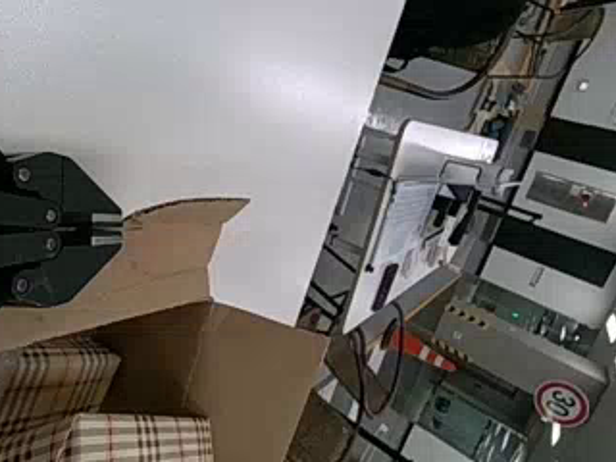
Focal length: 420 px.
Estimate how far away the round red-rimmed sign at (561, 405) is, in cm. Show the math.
True size ≈ 42.5 cm
Endpoints: (561, 382), (561, 424)
Size in pixels = 424 − 382 = 42 px
Depth = focal length × true size ÷ size in pixels = 420 × 42.5 ÷ 42 = 425.0 cm
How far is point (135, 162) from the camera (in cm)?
28.6
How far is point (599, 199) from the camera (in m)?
7.996
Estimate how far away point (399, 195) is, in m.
1.062
